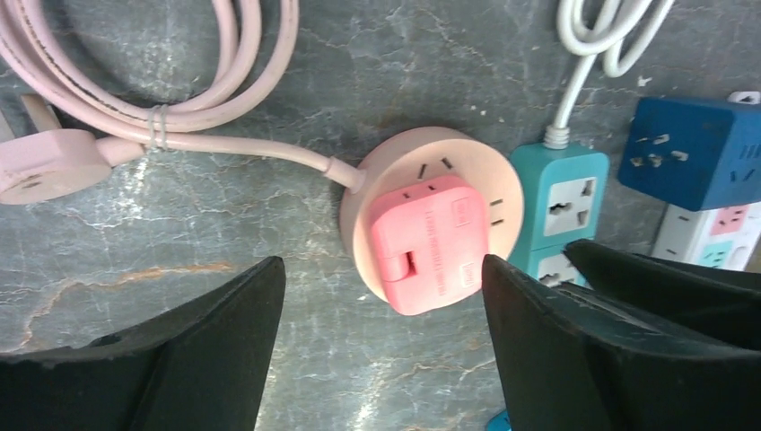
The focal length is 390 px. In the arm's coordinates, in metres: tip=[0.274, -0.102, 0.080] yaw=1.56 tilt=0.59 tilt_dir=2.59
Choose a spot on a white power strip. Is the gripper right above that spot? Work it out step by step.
White power strip: pixel (709, 238)
Where the gripper would land: (350, 220)
Error right in the image: about 0.275 m
Error up in the image: about -0.053 m
Image right, in the arm's axes = (cos(yaw), sin(yaw)) = (cos(1.56), sin(1.56)) = (0.011, 1.000)
Image up, in the arm's axes = (-sin(yaw), cos(yaw)) = (-1.000, 0.011)
Move = error right * image right + error up * image up = 0.275 * (0.011, 1.000) + (-0.053) * (-1.000, 0.011) = (0.056, 0.274) m
New position = tip + move = (0.274, -0.102) + (0.056, 0.274) = (0.330, 0.172) m
Length of the move = sqrt(0.056^2 + 0.274^2) = 0.280 m
Lined up (within 0.02 m)? 0.280 >= 0.02, so no
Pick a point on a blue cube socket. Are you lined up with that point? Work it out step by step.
Blue cube socket: pixel (690, 163)
Where the gripper would land: (350, 220)
Error right in the image: about 0.202 m
Error up in the image: about 0.015 m
Image right, in the arm's axes = (cos(yaw), sin(yaw)) = (cos(1.56), sin(1.56)) = (0.011, 1.000)
Image up, in the arm's axes = (-sin(yaw), cos(yaw)) = (-1.000, 0.011)
Move = error right * image right + error up * image up = 0.202 * (0.011, 1.000) + 0.015 * (-1.000, 0.011) = (-0.013, 0.202) m
New position = tip + move = (0.274, -0.102) + (-0.013, 0.202) = (0.261, 0.100) m
Length of the move = sqrt((-0.013)^2 + 0.202^2) = 0.202 m
Lined up (within 0.02 m)? 0.202 >= 0.02, so no
